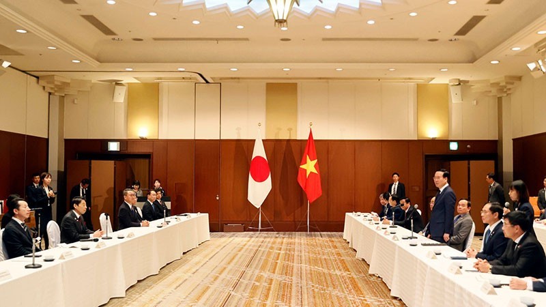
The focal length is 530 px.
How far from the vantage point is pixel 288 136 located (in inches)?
546

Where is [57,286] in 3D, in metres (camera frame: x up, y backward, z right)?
(-1.14, -4.54, -1.84)

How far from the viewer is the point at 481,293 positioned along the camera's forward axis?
3461 mm

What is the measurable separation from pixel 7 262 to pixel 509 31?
889 centimetres

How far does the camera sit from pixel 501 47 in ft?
32.5

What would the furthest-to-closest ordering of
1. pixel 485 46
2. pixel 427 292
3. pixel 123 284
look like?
pixel 485 46 > pixel 123 284 > pixel 427 292

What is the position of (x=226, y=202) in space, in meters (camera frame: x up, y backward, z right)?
(-1.26, -13.76, -1.21)

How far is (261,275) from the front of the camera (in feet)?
24.7

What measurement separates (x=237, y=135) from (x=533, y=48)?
715 centimetres

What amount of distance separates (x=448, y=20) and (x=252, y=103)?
19.0 feet

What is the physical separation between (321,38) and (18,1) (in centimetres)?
570

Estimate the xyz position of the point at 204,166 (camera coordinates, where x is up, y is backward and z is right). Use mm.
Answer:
(-328, -13805, -1783)

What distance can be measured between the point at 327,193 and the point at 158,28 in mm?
6076

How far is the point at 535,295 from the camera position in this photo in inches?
132

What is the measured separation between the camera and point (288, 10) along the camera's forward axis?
760cm

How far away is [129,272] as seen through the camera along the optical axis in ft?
21.0

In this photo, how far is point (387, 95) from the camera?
13875 millimetres

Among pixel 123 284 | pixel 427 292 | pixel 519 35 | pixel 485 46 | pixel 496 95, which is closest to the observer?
pixel 427 292

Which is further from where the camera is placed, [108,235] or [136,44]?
[136,44]

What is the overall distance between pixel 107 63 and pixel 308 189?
5.49 m

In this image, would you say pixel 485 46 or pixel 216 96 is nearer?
pixel 485 46

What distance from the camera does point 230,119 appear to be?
13.9 m

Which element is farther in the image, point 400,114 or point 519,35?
point 400,114
